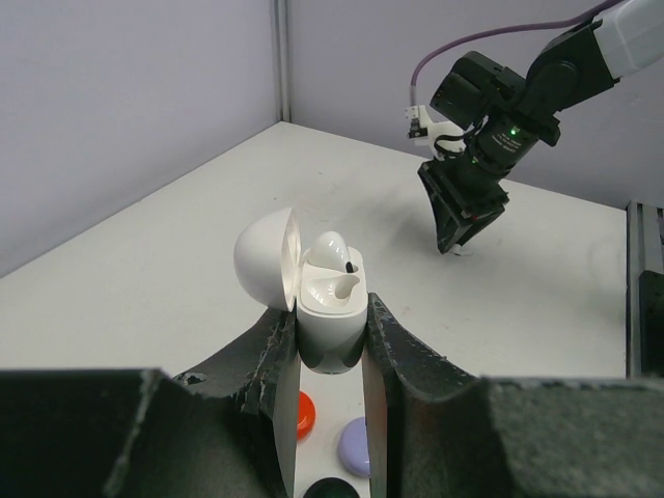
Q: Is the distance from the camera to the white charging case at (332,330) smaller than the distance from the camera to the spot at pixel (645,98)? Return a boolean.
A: true
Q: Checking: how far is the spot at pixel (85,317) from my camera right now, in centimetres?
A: About 46.3 centimetres from the camera.
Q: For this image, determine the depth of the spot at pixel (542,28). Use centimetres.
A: 60.1 centimetres.
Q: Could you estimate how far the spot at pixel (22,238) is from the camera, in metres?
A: Estimated at 0.538 metres.
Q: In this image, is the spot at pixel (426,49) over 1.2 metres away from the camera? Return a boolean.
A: false
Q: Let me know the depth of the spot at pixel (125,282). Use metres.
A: Roughly 0.510 metres from the viewpoint.
